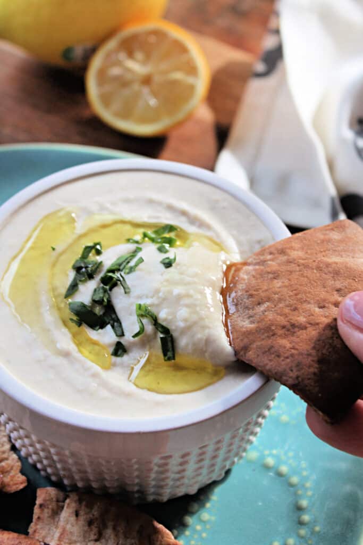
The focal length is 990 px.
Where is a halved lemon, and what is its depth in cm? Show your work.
Location: (146, 78)
Opposite edges: (90, 105), (202, 51)
Span in the image = √((202 − 90)² + (105 − 51)²) = 124 px
Physical span ≈ 5.5 cm
Depth = focal length × physical span / span in the image = 990 × 5.5 / 124 = 43.9 cm
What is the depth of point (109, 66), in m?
0.439
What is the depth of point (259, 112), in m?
0.440
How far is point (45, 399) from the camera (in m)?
0.276
